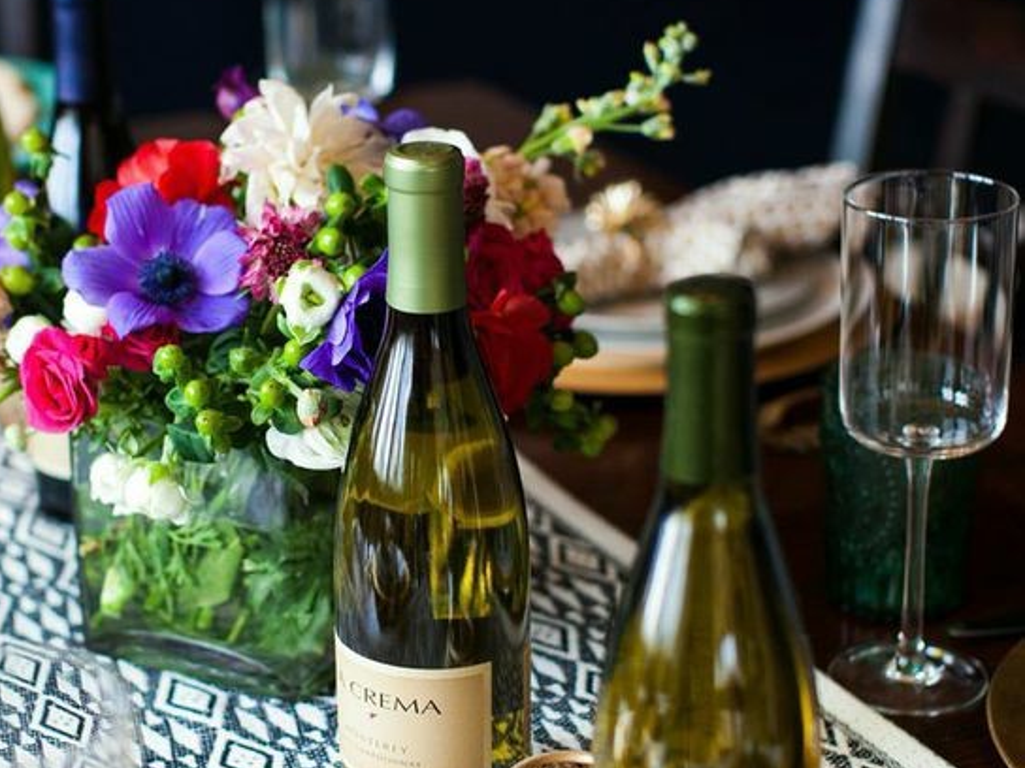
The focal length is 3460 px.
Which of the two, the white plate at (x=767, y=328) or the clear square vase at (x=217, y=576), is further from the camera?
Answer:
the white plate
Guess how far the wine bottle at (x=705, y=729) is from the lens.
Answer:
130cm
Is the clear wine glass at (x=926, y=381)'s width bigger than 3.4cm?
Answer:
yes
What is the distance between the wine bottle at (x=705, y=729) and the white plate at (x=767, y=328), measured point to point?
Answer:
70cm
